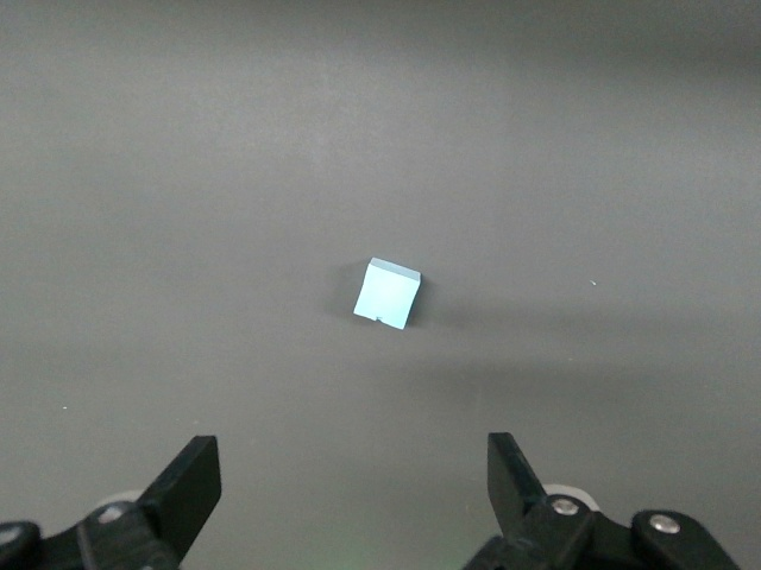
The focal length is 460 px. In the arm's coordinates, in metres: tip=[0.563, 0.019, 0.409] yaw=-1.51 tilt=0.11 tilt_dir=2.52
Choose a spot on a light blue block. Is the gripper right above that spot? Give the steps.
Light blue block: at (389, 287)
Going straight down, the gripper lands at: (397, 289)
Offset right in the picture ≈ -0.009 m
Offset up in the picture ≈ 0.003 m
Picture right, in the arm's axes = (cos(yaw), sin(yaw)) = (cos(-1.51), sin(-1.51)) = (0.061, -0.998)
Picture up, in the arm's axes = (-sin(yaw), cos(yaw)) = (0.998, 0.061)
Move = offset right × picture right + offset up × picture up = -0.009 × (0.061, -0.998) + 0.003 × (0.998, 0.061) = (0.002, 0.009) m
Goal = tip + move = (0.563, 0.019) + (0.002, 0.009) = (0.565, 0.028) m
Length of the move = √(0.002² + 0.009²) = 0.009 m
Lined up (within 0.02 m)? 0.009 < 0.02, so yes
